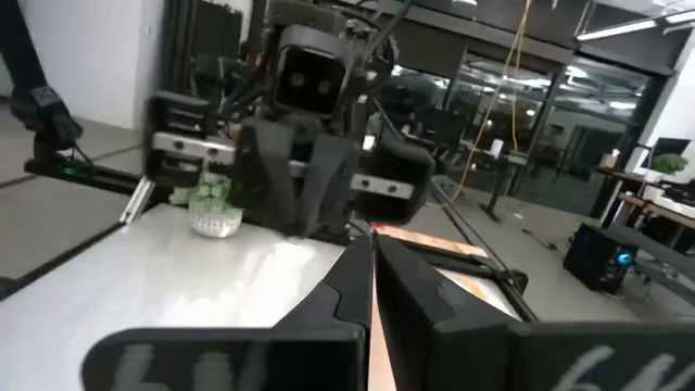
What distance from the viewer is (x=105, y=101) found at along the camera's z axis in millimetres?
3416

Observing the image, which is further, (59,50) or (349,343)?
(59,50)

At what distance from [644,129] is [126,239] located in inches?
200.64

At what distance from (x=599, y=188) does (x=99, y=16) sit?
5697 mm

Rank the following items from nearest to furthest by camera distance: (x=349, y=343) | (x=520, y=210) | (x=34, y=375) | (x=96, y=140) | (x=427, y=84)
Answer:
(x=349, y=343) → (x=34, y=375) → (x=96, y=140) → (x=427, y=84) → (x=520, y=210)

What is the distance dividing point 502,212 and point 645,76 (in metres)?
2.170

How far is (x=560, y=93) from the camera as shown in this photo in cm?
397.7

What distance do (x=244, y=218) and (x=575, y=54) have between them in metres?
4.440

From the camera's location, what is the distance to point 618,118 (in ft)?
13.396

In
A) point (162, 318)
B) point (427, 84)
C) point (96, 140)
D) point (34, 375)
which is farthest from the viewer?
point (427, 84)

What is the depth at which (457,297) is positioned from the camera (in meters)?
0.068

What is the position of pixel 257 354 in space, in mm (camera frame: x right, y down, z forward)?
(-9, 16, 36)

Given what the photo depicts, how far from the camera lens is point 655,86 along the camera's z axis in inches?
156.62

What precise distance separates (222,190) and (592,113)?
473.0cm

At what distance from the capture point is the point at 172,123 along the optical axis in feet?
0.641

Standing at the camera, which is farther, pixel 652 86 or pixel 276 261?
pixel 652 86

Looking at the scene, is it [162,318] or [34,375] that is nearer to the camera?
[34,375]

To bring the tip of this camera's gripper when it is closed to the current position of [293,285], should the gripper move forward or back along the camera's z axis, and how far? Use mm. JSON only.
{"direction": "forward", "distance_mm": 443}

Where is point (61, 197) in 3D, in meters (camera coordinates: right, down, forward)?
(-0.498, 0.007, 0.623)

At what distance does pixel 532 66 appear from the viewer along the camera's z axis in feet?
12.618

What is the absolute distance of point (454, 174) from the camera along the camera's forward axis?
156.48 inches

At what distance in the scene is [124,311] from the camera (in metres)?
0.415

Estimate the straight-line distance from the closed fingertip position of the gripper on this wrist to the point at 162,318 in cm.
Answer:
40.5

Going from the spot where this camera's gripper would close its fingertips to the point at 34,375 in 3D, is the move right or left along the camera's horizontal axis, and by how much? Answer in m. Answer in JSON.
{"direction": "left", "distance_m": 0.288}

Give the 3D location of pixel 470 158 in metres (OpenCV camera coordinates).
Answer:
(1.408, -0.388, 3.928)

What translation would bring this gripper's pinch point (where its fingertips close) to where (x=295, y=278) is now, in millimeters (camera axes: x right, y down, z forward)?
(-86, 118, 460)

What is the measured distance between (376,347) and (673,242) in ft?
11.248
